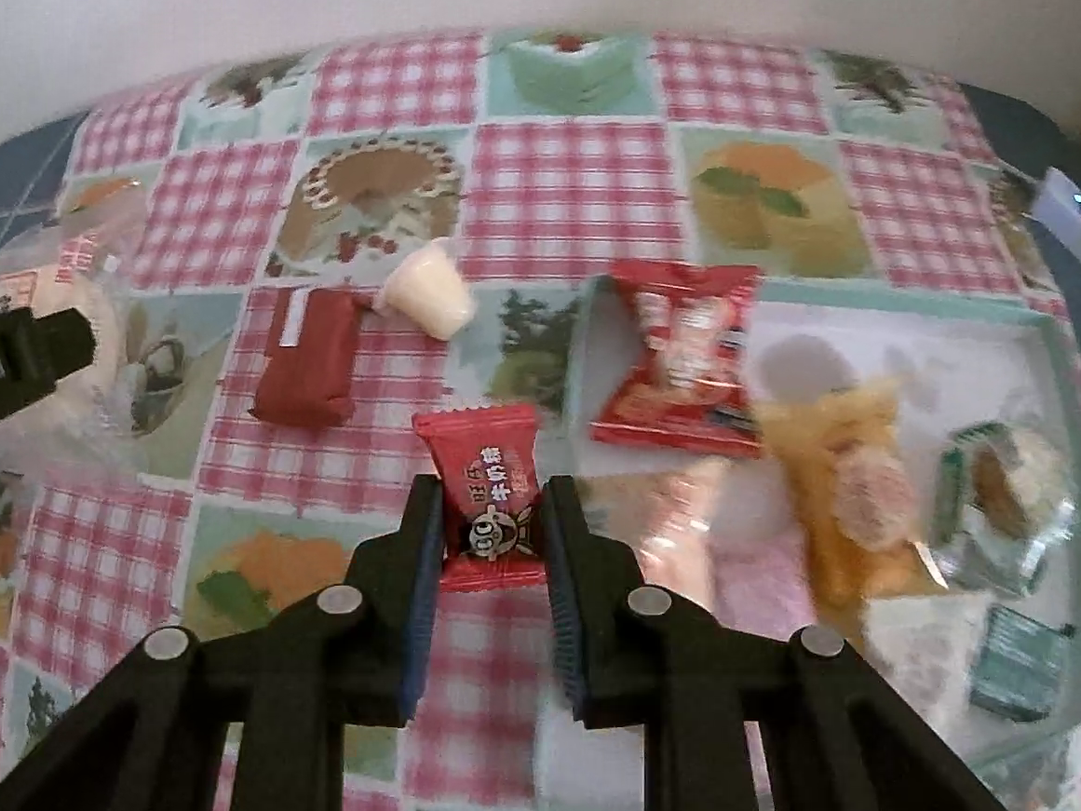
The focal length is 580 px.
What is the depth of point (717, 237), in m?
0.297
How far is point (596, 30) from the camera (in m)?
0.384
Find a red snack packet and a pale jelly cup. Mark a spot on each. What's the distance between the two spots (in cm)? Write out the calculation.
Red snack packet: pixel (682, 374), depth ≈ 21.7 cm
Pale jelly cup: pixel (427, 302), depth ≈ 26.3 cm
Gap across the image ≈ 10.9 cm
Depth gap = 26.3 - 21.7 = 4.6 cm
Straight-line distance = √(gap across the image² + depth gap²) = √(10.9² + 4.6²) = 11.8 cm
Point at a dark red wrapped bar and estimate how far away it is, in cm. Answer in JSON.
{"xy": [306, 370], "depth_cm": 25.6}
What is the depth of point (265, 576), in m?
0.232
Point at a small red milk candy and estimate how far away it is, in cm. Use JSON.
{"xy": [488, 495], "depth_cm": 11.2}
